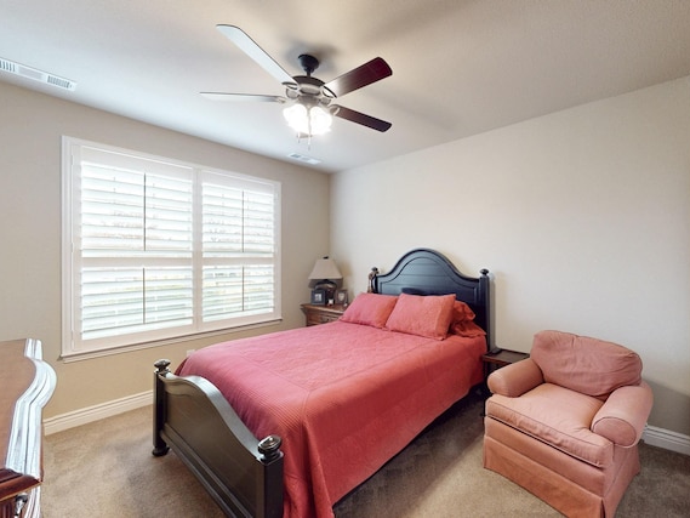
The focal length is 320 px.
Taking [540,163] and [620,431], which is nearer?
[620,431]

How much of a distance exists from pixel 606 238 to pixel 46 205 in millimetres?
4427

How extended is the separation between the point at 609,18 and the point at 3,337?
4.39 m

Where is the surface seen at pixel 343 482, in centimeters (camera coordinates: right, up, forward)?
(0, -111, 160)

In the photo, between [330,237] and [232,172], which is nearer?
[232,172]

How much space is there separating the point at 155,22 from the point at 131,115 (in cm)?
149

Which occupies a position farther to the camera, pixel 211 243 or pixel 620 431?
pixel 211 243

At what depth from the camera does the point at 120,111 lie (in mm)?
2864

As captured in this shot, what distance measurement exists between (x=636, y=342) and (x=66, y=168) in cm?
466

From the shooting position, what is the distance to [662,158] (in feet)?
7.26

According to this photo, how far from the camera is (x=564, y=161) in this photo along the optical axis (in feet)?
8.71

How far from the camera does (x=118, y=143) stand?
9.68 ft

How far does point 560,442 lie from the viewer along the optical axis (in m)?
1.67

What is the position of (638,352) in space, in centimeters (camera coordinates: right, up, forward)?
(218, -69, 230)

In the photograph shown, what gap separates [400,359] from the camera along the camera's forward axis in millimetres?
2190

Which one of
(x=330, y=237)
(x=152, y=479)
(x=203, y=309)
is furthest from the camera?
(x=330, y=237)

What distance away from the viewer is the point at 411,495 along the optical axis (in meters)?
1.86

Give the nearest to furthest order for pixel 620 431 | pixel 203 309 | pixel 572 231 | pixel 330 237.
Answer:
pixel 620 431 → pixel 572 231 → pixel 203 309 → pixel 330 237

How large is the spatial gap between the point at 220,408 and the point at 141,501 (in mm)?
871

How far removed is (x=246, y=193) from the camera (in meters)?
3.86

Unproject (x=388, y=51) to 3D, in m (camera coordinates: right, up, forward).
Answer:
(0.27, 1.27, 1.95)

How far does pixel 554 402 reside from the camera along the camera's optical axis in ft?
6.39

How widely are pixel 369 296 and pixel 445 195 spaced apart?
1389mm
